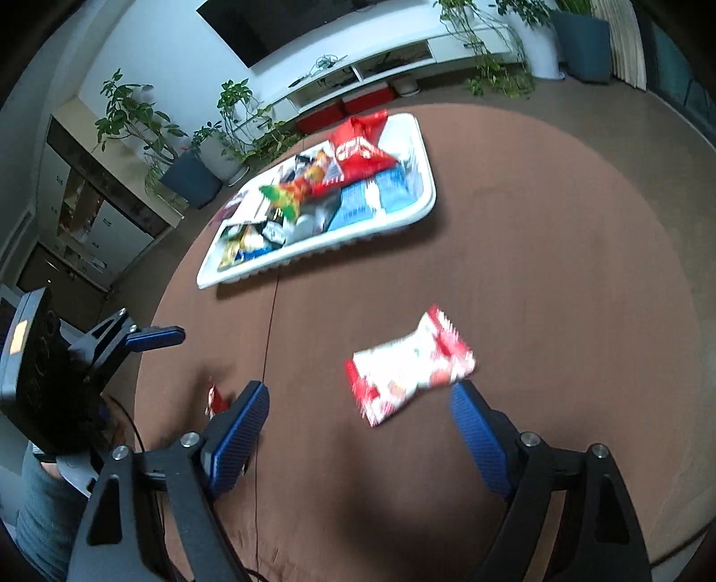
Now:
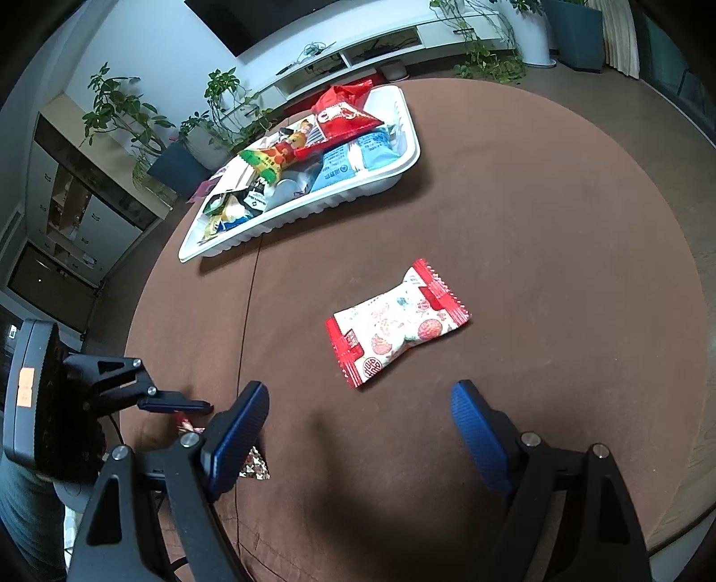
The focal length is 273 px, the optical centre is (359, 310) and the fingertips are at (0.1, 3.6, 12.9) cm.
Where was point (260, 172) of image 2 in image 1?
[279, 206]
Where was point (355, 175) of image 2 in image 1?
[372, 216]
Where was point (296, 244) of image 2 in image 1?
[314, 279]
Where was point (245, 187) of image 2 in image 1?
[263, 219]
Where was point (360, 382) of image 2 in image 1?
[375, 420]
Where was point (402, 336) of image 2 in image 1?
[415, 383]
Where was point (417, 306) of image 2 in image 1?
[429, 355]
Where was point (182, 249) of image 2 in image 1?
[200, 274]
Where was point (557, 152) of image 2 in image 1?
[568, 195]
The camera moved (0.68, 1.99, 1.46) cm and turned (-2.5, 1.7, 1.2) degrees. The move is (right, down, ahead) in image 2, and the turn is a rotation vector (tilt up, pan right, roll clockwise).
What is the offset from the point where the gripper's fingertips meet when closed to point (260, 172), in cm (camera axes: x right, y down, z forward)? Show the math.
Same point in image 1: (279, 206)
Lens distortion: too large to triangulate
Estimated depth: about 19.4 cm
Right of the camera: about -8.1 cm
Down from the camera: about -11.4 cm
From the fingertips = (right, down, depth) - fingertips = (-8.1, -11.4, 19.4) - (0.1, 3.6, 12.9) = (-8.2, -15.0, 6.5) cm
Is that point where the fingertips would close? no
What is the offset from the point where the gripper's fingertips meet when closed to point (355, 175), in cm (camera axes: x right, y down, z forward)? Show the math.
Same point in image 1: (372, 216)
Lens distortion: too large to triangulate
Estimated depth: about 18.3 cm
Right of the camera: about -0.3 cm
Down from the camera: about -9.9 cm
From the fingertips = (right, down, depth) - fingertips = (-0.3, -9.9, 18.3) - (0.1, 3.6, 12.9) = (-0.4, -13.5, 5.4) cm
Is that point where the fingertips would close? no
